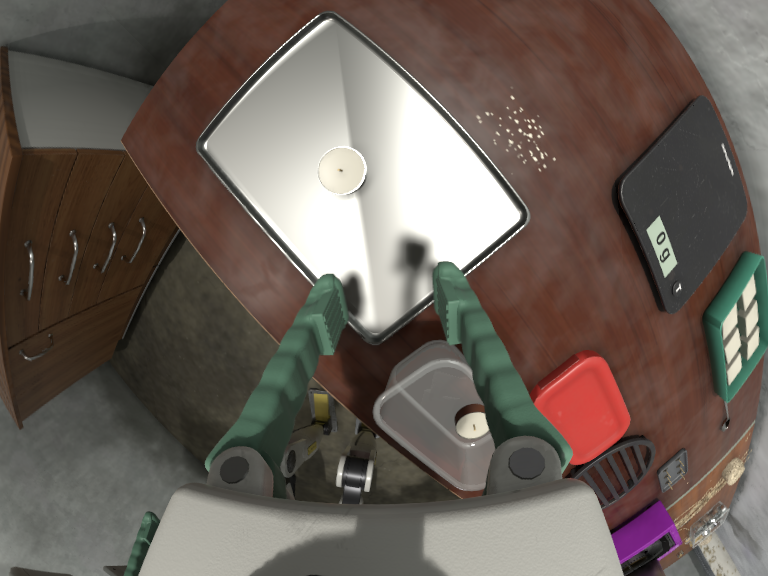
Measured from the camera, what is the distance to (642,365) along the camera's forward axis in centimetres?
26.3

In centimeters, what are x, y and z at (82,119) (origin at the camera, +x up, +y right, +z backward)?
(35.9, -64.3, -34.4)

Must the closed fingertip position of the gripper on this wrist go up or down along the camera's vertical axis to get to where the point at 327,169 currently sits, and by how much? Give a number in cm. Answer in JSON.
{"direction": "up", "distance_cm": 9.6}

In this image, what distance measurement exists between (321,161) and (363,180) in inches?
1.44

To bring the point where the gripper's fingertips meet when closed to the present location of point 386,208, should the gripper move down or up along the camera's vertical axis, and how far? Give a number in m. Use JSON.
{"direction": "up", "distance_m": 0.068}

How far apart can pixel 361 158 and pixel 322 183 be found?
0.04 meters

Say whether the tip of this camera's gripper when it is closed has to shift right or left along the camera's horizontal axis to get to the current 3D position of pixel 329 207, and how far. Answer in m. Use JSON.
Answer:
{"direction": "left", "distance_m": 0.048}

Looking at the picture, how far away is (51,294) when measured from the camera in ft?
1.50

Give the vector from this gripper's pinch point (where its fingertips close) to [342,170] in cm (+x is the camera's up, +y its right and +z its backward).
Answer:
(9.4, -3.5, -4.4)

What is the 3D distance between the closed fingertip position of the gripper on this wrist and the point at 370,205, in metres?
0.10

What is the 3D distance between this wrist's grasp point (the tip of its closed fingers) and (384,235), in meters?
0.09

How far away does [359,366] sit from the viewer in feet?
0.94

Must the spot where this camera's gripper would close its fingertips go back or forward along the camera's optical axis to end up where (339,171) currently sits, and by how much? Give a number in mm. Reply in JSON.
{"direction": "forward", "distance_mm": 46}

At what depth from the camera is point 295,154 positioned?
9.18 inches

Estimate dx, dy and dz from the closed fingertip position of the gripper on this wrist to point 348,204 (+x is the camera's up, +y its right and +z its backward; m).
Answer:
(0.072, -0.032, -0.066)

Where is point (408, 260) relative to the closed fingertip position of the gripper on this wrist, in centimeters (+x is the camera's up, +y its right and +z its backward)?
(2.6, 1.7, -7.5)

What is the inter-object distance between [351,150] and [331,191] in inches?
1.40

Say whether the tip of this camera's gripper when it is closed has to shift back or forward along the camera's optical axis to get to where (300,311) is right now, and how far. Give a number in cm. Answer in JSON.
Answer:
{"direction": "back", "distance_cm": 2.8}

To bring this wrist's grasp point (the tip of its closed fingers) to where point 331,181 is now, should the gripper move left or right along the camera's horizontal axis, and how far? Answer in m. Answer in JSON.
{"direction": "left", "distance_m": 0.044}

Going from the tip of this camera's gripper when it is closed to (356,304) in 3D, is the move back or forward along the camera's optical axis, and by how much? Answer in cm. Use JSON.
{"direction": "forward", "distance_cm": 8.9}
